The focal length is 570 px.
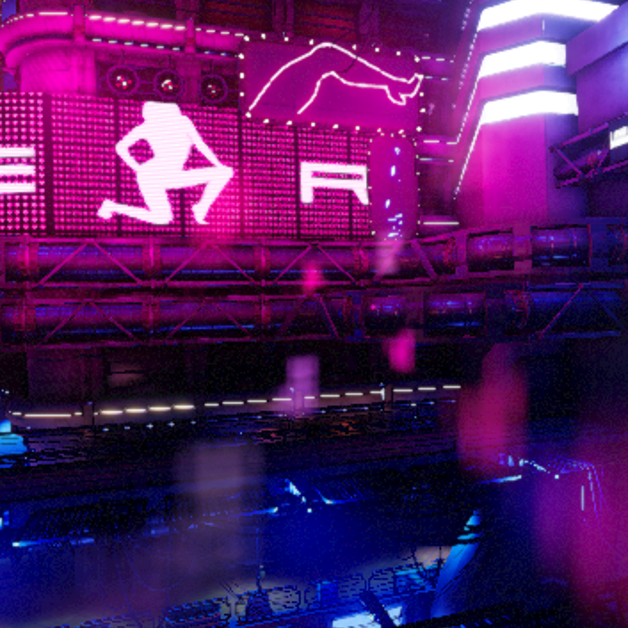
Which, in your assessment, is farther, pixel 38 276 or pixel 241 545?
pixel 241 545

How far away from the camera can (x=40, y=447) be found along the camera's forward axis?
28954mm

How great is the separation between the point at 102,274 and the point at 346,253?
11.4m

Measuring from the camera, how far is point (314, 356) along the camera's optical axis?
31600 mm

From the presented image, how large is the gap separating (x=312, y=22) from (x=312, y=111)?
20.1 feet

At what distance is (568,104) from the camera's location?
28858 mm

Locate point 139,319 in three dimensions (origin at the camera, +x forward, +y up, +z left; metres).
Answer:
(25.87, -0.23, 7.64)

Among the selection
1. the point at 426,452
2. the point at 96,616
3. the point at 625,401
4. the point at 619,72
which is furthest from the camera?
the point at 96,616

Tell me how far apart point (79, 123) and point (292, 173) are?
1009cm

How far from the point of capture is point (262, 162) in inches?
1137

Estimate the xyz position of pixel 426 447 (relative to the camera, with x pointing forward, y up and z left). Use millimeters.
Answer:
(20820, -4920, -4202)

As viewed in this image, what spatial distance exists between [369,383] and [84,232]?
16223 millimetres

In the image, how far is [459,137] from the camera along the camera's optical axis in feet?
105

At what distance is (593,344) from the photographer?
80.0 feet

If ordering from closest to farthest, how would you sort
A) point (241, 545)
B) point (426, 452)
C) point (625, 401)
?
point (426, 452), point (625, 401), point (241, 545)

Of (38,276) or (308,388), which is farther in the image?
(308,388)

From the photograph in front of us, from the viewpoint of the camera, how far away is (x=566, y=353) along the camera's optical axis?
25.9 metres

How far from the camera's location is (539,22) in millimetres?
27982

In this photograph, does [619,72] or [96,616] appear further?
[96,616]

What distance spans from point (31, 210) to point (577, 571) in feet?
98.3

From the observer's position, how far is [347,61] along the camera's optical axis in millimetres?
29959

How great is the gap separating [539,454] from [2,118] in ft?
87.7

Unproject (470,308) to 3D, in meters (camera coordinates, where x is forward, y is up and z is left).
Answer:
(20.90, 0.20, -5.90)
